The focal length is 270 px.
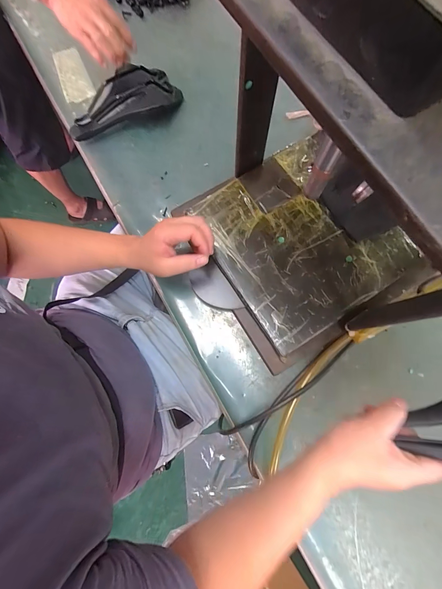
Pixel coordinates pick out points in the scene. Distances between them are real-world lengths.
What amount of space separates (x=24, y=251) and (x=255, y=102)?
0.401 metres

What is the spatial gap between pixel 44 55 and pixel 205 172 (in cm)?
46.6

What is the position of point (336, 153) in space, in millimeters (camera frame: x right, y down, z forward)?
(97, -119, 229)

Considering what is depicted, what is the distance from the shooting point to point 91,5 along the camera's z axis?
441 millimetres

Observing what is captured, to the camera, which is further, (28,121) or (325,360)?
(28,121)

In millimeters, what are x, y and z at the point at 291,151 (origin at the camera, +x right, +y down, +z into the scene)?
(129, -262, 500)

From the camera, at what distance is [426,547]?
15.66 inches

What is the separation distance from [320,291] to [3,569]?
0.433m

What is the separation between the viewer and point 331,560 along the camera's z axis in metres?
0.400

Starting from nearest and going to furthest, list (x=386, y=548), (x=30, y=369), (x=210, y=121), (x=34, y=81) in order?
(x=30, y=369) → (x=386, y=548) → (x=210, y=121) → (x=34, y=81)

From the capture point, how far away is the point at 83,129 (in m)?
0.533

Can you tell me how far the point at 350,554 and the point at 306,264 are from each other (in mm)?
434

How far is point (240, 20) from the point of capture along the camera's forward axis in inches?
5.35

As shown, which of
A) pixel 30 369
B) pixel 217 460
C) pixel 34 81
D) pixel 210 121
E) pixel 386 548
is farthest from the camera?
pixel 217 460

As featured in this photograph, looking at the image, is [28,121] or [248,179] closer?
[248,179]

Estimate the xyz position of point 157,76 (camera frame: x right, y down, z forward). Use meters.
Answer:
(-0.126, -0.434, 0.543)

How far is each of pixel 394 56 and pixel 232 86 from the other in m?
0.589

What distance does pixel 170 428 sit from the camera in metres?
0.487

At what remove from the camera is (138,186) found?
531 mm

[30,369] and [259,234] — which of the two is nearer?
[30,369]

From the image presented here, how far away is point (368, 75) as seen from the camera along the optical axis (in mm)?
122

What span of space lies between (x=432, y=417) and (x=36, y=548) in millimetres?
375

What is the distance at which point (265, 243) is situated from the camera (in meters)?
0.462
